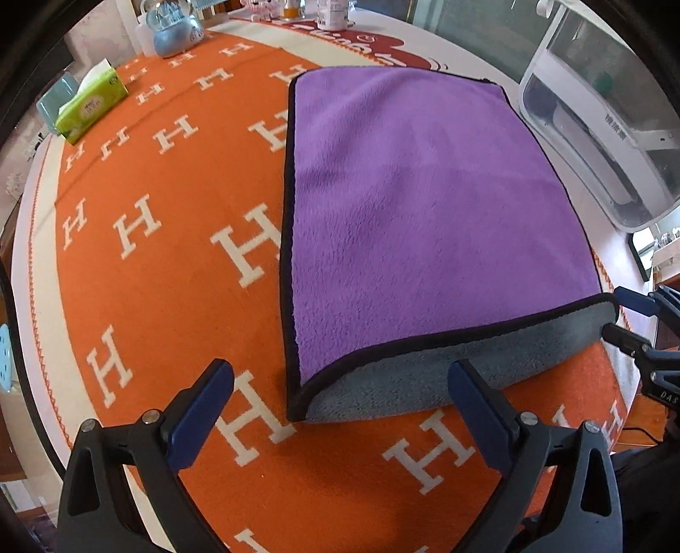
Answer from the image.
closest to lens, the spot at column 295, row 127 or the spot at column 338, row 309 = The spot at column 338, row 309.
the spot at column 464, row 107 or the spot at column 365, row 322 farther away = The spot at column 464, row 107.
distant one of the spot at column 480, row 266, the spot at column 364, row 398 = The spot at column 480, row 266.
